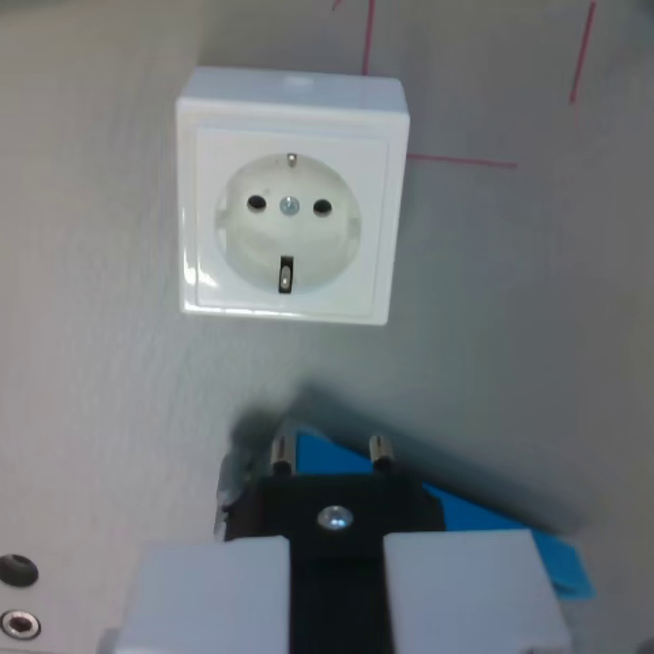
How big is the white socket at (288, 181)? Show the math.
True span ≈ 7.2 cm
Opposite edges: (280, 316), (295, 74)
Apparent span = √((295 - 280)² + (316 - 74)²) = 242 px
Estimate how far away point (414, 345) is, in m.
0.297
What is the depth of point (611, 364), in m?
0.300
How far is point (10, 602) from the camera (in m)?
0.351
